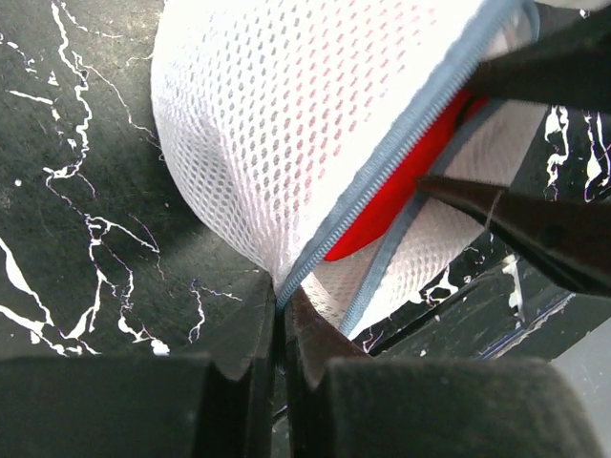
Q1. From the camera, how far is the spot at (405, 104)?
1. 43.1 cm
2. 16.4 cm
3. 10.1 cm
4. 26.6 cm
A1. 3

Q2. please estimate depth for the spot at (101, 420)
1. 1.8 cm
2. 4.9 cm
3. 3.0 cm
4. 1.1 cm
A2. 3

Q3. Need depth of the spot at (151, 244) from the camera.
1. 11.1 cm
2. 5.6 cm
3. 2.8 cm
4. 22.2 cm
A3. 4

